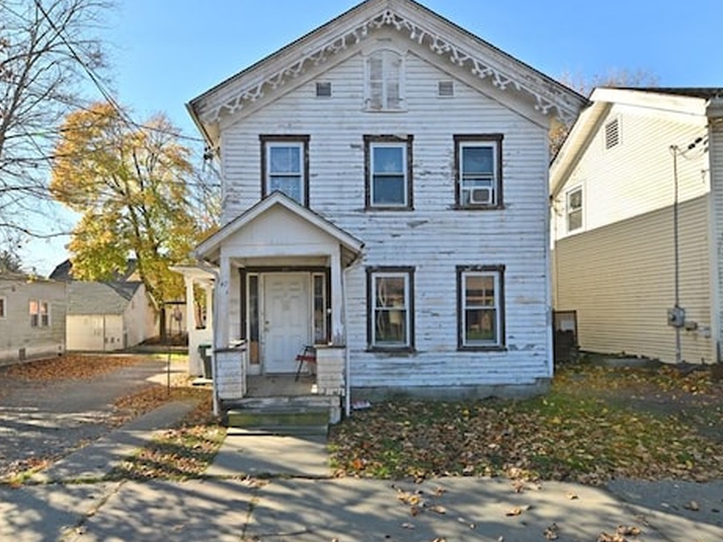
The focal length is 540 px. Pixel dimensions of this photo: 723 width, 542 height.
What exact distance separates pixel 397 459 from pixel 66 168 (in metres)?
15.3

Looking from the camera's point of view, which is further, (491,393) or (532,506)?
(491,393)

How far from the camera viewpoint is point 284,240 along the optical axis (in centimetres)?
920

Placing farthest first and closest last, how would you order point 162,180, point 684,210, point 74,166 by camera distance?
1. point 162,180
2. point 74,166
3. point 684,210

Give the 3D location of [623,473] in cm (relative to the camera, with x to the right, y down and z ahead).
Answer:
(298, 232, 625)

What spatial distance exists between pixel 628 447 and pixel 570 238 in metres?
12.6

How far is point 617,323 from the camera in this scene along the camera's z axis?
1599cm

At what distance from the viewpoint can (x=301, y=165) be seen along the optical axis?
11125mm

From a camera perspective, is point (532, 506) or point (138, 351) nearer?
point (532, 506)

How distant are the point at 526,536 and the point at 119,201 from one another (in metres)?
27.5

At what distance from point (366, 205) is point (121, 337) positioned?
2683 centimetres

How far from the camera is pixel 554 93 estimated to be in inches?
441

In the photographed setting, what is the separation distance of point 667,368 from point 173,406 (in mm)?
11355

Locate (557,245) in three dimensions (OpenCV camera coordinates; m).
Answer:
(7.00, -0.92, 19.67)

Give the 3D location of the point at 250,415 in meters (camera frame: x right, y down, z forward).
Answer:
(-1.78, 2.30, 8.39)

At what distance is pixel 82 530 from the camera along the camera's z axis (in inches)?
181

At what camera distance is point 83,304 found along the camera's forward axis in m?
32.4

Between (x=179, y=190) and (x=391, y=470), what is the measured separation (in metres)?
25.7

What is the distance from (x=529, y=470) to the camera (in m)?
6.33

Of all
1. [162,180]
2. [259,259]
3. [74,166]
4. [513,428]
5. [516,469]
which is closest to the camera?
[516,469]

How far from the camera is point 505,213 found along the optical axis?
11.3 meters

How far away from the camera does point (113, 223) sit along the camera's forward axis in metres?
29.0

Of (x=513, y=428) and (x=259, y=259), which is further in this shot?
(x=259, y=259)
